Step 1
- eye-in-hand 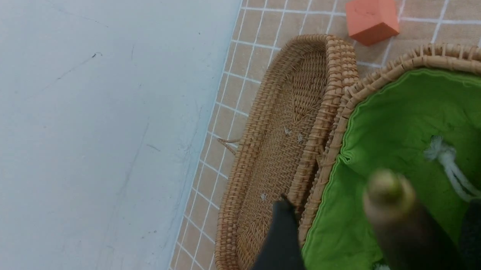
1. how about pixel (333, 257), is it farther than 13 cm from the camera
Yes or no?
Yes
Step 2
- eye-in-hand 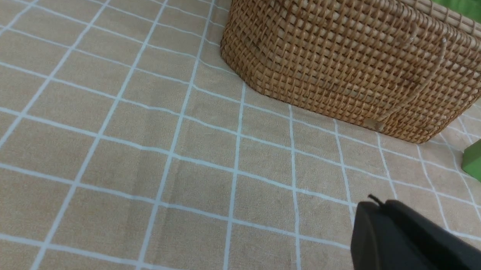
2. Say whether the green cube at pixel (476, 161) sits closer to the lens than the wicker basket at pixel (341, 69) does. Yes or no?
No
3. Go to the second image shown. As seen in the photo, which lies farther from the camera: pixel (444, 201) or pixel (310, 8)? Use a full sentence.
Of the pair pixel (444, 201) and pixel (310, 8), the one farther out is pixel (444, 201).
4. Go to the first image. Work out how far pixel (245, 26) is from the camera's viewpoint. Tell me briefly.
In camera coordinates, pixel (245, 26) has a depth of 51 cm.
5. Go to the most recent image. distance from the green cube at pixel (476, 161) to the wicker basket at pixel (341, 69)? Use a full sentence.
The Euclidean distance from the green cube at pixel (476, 161) to the wicker basket at pixel (341, 69) measures 20 cm.
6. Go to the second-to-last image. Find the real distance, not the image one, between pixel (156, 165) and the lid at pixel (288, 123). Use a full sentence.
From pixel (156, 165) to the lid at pixel (288, 123) it is 22 cm.
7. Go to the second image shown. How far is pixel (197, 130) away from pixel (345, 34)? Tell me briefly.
Between pixel (197, 130) and pixel (345, 34), the distance is 13 cm.
